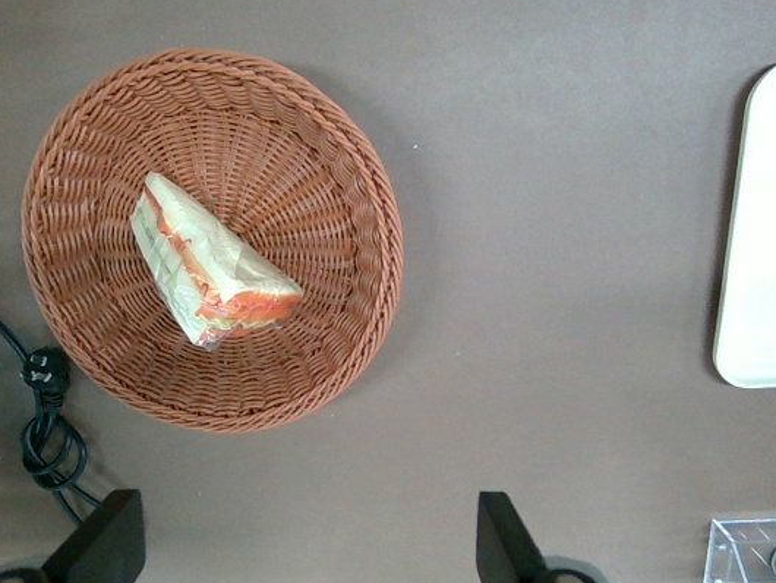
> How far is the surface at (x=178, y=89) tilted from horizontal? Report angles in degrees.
about 60°
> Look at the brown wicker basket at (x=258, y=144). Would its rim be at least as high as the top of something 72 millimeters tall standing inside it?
no
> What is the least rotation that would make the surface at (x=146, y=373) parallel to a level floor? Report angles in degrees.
about 59°
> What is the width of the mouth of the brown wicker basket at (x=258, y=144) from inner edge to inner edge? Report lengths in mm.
about 272 millimeters
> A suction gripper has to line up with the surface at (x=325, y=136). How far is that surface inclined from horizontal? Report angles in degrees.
about 64°
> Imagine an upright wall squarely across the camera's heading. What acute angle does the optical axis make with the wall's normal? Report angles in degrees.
about 75°
